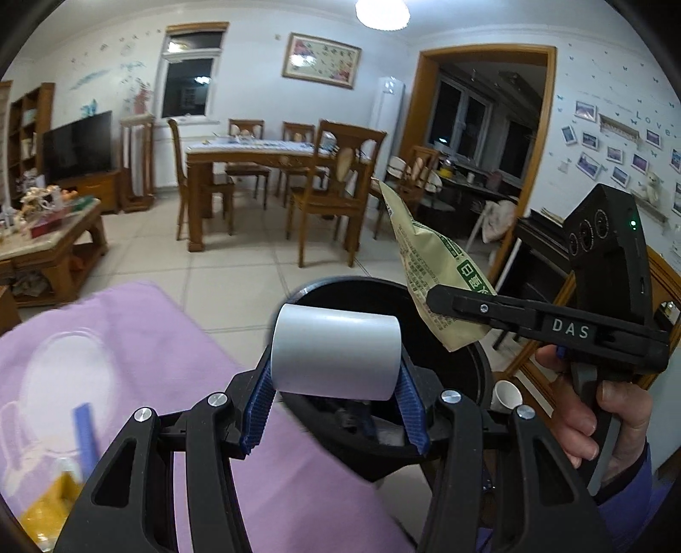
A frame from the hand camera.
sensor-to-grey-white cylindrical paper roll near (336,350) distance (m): 0.09
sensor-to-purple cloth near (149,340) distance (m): 0.22
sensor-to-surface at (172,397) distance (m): 0.18
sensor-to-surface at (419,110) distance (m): 3.08
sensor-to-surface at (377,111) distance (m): 2.99
